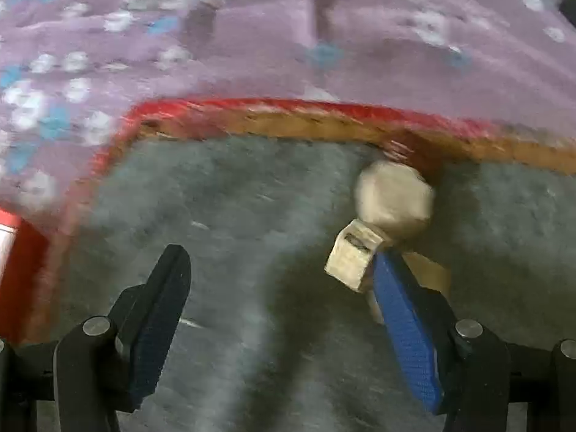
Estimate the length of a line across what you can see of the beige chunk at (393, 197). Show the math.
True span ≈ 3.2 cm
Edges: (359, 178), (430, 219)
Span in pixels = sqrt((430 - 359)^2 + (219 - 178)^2) = 82 px
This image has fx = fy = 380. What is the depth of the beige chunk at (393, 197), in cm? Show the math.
Distance = focal length * true span / span in pixels = 380 * 3.2 / 82 = 14.8 cm
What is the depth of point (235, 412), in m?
0.11
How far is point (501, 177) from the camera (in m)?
0.16
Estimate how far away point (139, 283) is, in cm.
13.6
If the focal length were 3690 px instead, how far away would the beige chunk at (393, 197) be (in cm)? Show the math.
Distance = focal length * true span / span in pixels = 3690 * 3.2 / 82 = 144.0 cm
